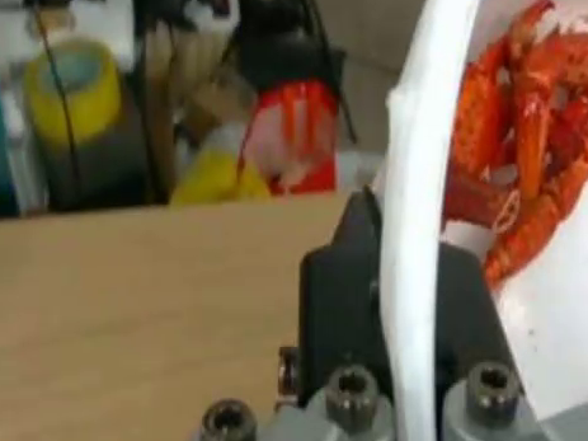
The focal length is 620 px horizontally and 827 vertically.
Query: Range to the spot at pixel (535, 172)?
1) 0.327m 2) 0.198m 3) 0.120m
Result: 2) 0.198m
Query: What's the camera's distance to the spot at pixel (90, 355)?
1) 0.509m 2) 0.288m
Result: 1) 0.509m
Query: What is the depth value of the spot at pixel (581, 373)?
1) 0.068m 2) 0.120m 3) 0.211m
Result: 3) 0.211m
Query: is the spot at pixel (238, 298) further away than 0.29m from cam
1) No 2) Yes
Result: 2) Yes
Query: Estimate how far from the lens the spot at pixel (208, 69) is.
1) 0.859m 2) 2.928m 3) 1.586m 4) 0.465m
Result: 3) 1.586m
